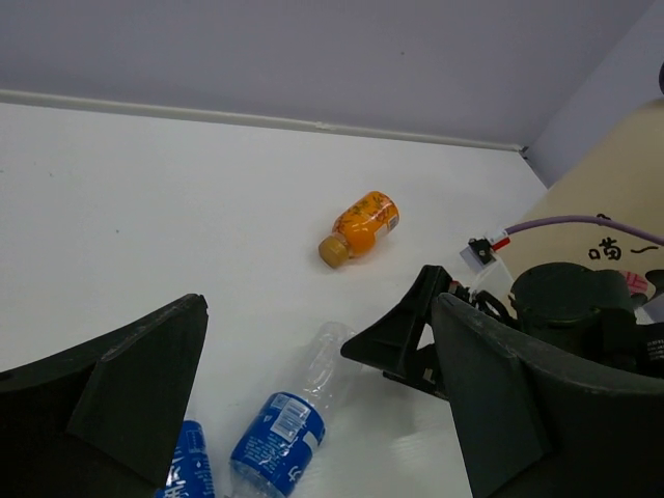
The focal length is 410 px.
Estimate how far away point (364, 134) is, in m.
0.779
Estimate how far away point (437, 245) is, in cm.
64.1
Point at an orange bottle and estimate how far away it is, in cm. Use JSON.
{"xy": [371, 217], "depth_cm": 53.4}
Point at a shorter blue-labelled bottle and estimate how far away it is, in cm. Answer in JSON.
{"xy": [273, 453], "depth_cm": 32.8}
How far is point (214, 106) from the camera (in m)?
0.665
